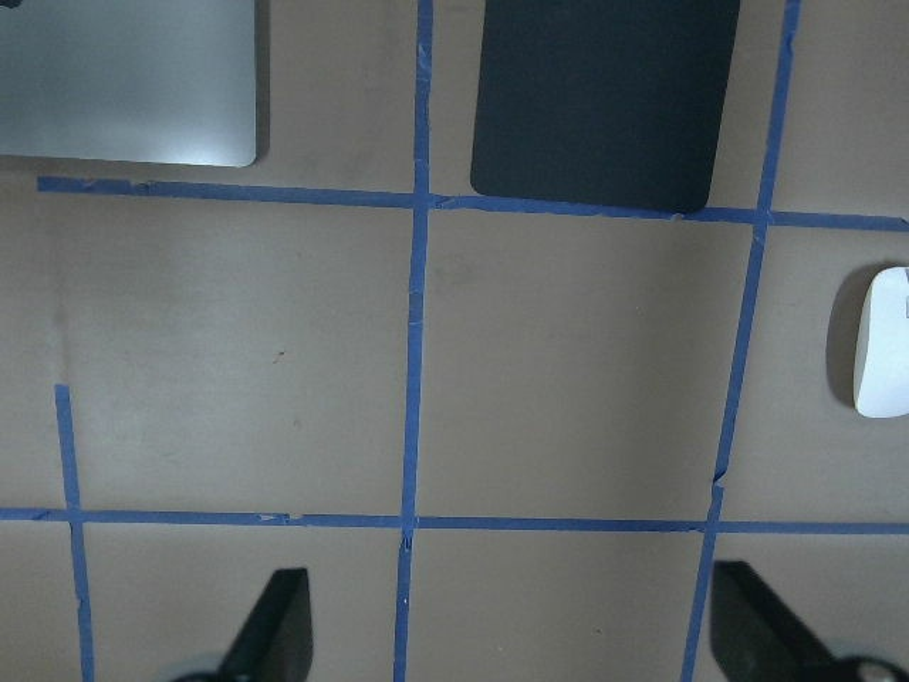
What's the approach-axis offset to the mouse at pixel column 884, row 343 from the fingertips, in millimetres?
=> 312 millimetres
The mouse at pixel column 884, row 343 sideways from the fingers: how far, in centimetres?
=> 29.0 centimetres right
